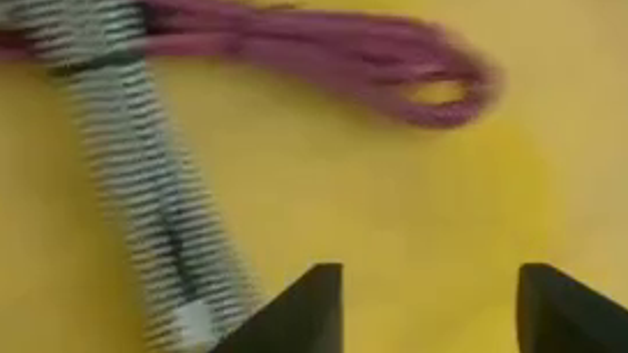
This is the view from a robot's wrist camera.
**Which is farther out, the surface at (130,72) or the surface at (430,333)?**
The surface at (430,333), it's more distant.

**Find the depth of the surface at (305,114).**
Its depth is about 20.9 cm.

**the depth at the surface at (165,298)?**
Close to 15.7 cm.

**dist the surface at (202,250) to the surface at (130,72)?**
4.0 cm

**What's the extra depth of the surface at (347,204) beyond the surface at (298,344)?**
It's 13.4 cm deeper.

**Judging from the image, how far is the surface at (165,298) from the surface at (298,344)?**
8.5 cm or so.

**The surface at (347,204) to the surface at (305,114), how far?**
Just about 2.8 cm.

